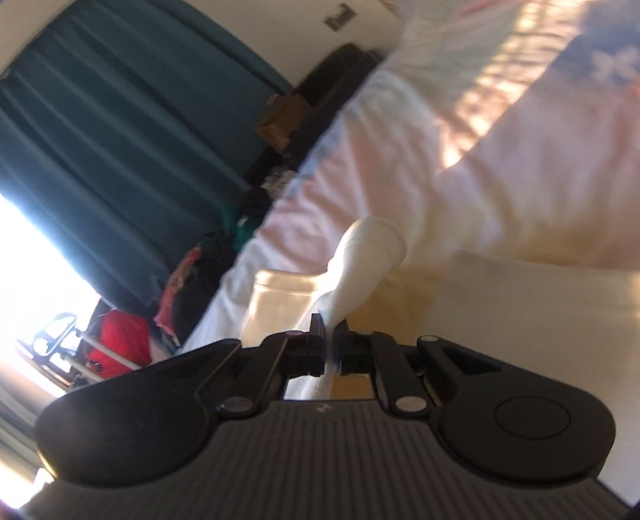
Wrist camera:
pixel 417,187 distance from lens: 11.2 in
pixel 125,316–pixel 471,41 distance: 55.2 in
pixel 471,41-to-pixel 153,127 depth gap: 35.4 in
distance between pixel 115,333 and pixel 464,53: 55.5 in
